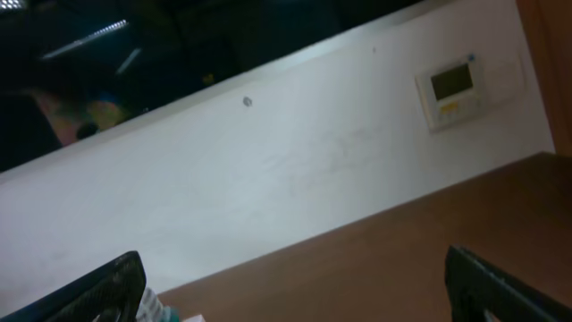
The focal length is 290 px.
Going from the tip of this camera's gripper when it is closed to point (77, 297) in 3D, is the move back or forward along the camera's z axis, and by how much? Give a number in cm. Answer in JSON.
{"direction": "back", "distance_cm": 2.9}

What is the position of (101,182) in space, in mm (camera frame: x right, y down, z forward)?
(-394, 49, 624)

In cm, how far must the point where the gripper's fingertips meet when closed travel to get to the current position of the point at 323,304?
40.7

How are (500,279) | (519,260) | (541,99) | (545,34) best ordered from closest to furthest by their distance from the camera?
(500,279)
(519,260)
(545,34)
(541,99)

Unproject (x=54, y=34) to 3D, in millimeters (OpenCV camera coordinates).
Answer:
(-475, -260, 594)

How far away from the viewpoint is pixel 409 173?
62.8 centimetres

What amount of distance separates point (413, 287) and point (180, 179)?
0.483 metres

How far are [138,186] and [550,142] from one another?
0.900 m

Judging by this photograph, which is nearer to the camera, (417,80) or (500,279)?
(500,279)

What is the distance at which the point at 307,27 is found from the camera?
1.963 ft

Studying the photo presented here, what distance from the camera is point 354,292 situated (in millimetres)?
447

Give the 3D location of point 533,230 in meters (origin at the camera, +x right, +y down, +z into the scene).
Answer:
(0.373, 0.105, 0.429)

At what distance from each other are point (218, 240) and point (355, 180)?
0.335m

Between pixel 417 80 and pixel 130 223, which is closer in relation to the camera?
pixel 417 80

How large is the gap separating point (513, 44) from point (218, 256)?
76.6 cm

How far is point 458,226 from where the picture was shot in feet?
1.649

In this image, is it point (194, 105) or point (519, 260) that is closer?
point (519, 260)

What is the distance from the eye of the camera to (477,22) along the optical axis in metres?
0.564

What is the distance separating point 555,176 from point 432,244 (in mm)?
283

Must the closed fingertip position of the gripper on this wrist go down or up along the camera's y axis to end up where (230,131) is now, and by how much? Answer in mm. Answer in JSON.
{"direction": "up", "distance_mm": 96}

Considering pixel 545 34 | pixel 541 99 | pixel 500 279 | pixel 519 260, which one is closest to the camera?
pixel 500 279

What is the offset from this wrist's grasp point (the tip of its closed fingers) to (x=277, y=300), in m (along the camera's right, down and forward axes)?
(-0.010, 0.207, 0.401)

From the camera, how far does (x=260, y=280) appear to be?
57.3 cm

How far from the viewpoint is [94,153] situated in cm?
61.1

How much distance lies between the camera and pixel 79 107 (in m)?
0.623

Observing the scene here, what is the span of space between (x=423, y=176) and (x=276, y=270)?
372 millimetres

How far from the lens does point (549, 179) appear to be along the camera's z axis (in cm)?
53.2
